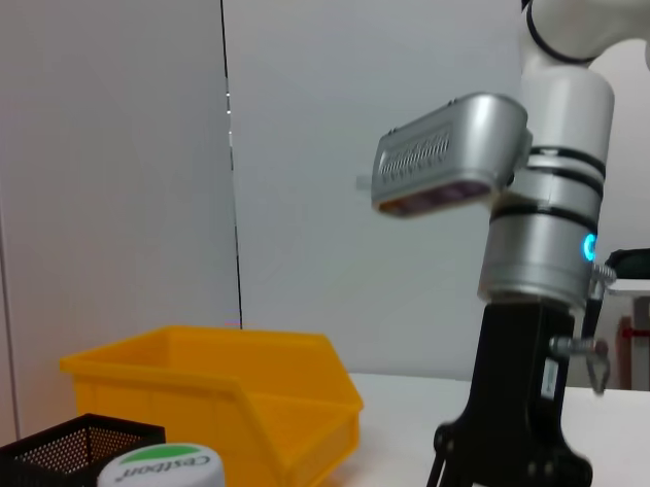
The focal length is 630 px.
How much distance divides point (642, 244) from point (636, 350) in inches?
20.21

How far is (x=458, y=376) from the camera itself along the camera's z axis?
853mm

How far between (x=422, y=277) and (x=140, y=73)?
1.443 feet

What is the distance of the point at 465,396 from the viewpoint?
76.9 centimetres

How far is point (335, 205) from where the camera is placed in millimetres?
878

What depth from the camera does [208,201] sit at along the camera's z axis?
85.0cm

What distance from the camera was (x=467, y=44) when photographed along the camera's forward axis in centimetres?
80.8

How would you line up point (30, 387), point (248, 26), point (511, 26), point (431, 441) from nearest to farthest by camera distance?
point (30, 387)
point (431, 441)
point (511, 26)
point (248, 26)

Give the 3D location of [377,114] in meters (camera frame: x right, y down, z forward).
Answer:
(0.071, -0.174, 0.849)

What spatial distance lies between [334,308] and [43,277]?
42.0cm

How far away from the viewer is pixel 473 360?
84.6 centimetres

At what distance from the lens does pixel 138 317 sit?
706 mm

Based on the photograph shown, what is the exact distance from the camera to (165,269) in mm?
753

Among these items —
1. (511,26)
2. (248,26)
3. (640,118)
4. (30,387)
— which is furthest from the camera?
(640,118)

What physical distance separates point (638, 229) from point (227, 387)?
266.0cm

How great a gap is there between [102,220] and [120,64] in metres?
0.17

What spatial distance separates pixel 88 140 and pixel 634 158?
257.2cm

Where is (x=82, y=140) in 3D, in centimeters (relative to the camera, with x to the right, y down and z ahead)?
(-24.2, -10.3, 62.9)

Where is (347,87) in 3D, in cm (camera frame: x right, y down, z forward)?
(3.1, -21.3, 85.6)

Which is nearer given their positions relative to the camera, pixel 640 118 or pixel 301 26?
pixel 301 26

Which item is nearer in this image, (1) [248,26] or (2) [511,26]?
(2) [511,26]

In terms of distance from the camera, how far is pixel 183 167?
0.80 metres

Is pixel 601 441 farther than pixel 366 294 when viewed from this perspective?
No
